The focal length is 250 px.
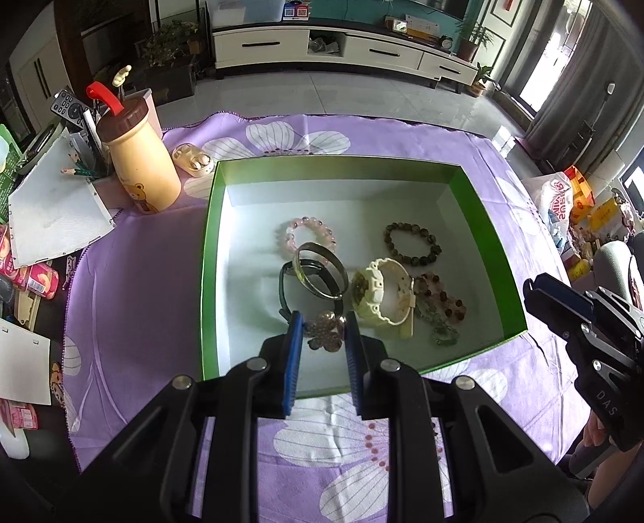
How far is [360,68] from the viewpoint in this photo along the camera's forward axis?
1398 mm

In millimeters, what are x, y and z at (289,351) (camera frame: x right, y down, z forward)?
(-13, 37, 91)

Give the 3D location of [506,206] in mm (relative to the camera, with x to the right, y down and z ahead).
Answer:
(331, -87, 347)

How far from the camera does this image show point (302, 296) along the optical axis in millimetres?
236

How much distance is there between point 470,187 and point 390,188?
99mm

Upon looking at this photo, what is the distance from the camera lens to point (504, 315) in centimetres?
20.0

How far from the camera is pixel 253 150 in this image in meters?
0.33

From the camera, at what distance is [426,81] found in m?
1.52

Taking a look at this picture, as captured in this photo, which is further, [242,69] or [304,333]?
[242,69]

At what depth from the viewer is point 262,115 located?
109.2 cm

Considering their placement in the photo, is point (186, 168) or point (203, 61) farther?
point (203, 61)

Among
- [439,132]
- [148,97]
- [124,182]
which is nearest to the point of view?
[124,182]

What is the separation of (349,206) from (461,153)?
29.5cm

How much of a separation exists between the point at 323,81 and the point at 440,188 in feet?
4.88

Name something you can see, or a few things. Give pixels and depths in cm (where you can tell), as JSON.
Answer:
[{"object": "small earbud case", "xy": [193, 161], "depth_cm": 28.6}, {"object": "red straw", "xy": [106, 96]}, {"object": "green box", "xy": [209, 258], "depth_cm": 18.2}, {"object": "metal bangle", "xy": [320, 273]}, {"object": "cream watch", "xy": [382, 291]}, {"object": "pink bead bracelet", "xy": [308, 235]}]

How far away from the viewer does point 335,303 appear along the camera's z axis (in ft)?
0.76

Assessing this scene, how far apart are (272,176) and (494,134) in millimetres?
2073

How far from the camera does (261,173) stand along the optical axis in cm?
23.6
